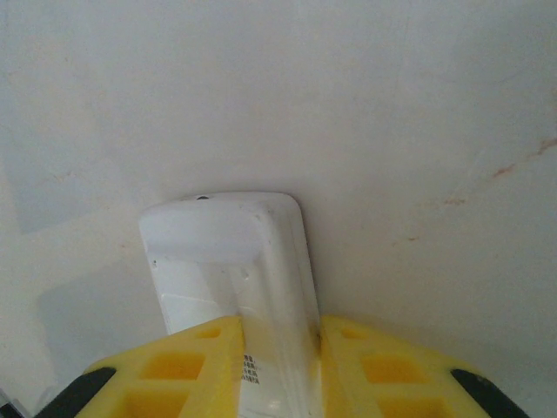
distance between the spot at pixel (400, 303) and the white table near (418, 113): 4.3 centimetres.
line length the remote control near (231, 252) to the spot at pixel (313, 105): 3.9 centimetres.
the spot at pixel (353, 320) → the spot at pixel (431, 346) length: 1.9 centimetres.
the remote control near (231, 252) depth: 8.3 centimetres.
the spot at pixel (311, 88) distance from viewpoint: 7.6 centimetres.
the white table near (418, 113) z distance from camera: 6.6 centimetres.
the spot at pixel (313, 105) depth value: 7.7 centimetres.
